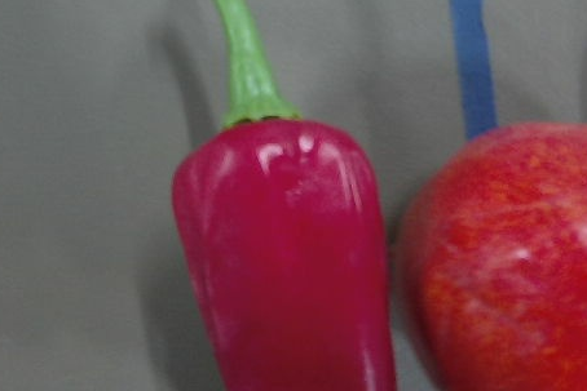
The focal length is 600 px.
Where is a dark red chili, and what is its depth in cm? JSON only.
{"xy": [278, 209], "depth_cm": 11.5}
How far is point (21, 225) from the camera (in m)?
0.173
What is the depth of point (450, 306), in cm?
12.4
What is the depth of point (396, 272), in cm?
14.5
